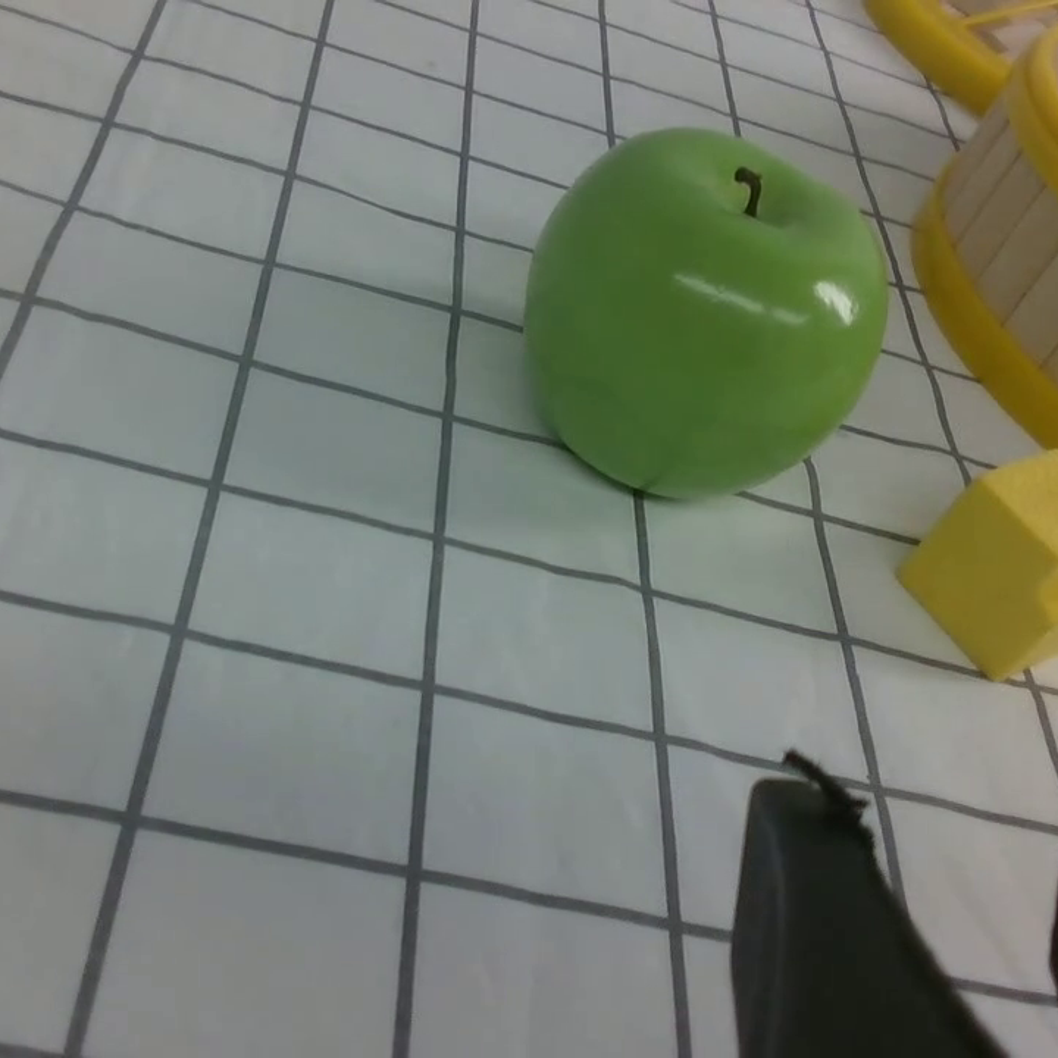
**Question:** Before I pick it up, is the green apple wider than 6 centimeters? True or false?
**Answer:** true

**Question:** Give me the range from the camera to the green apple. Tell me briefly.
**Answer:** The distance from the camera to the green apple is 26.4 centimeters.

